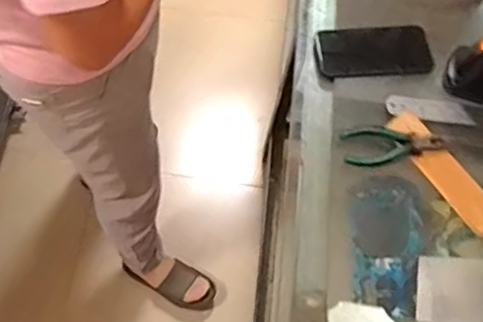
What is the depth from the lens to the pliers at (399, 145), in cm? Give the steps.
Edge pixels: (344, 157), (445, 141)
True size across the line of sight ~ 13.7 cm
Size in the image = sqrt((445 - 344)**2 + (157 - 141)**2) = 102 px
Focal length ~ 570 px
Distance from the camera = focal length * true size / size in the image = 570 * 13.7 / 102 = 76.6 cm
